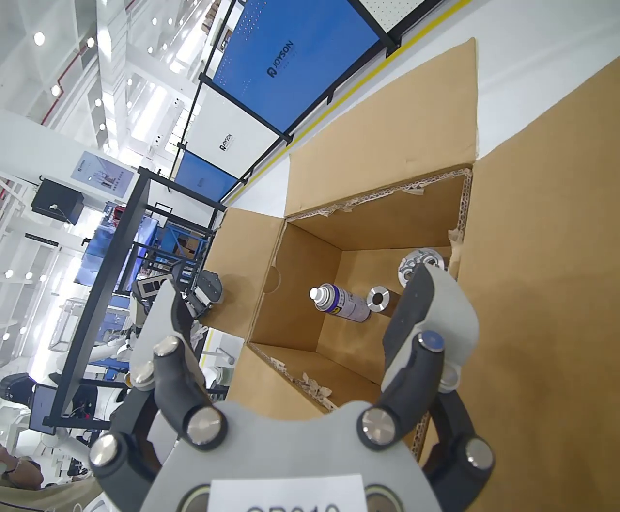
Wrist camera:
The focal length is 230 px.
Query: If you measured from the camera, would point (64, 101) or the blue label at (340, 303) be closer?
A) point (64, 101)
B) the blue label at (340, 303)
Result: B) the blue label at (340, 303)
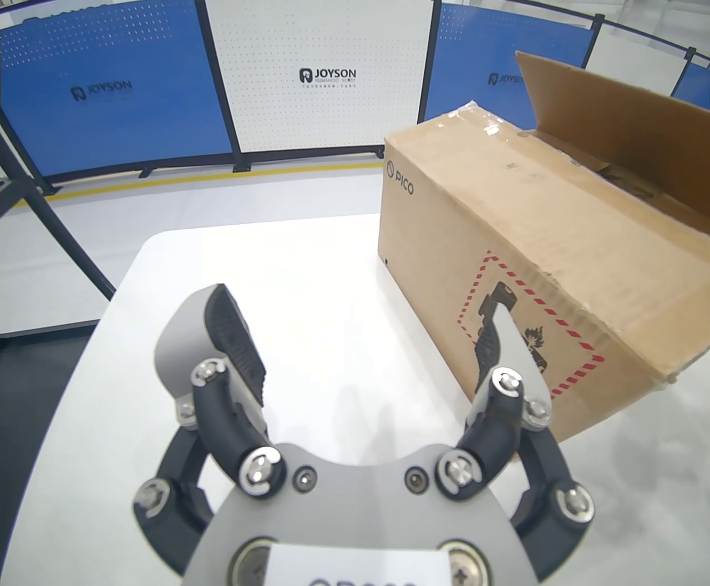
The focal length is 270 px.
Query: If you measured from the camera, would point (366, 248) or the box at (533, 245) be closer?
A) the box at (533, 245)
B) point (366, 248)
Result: A) the box at (533, 245)
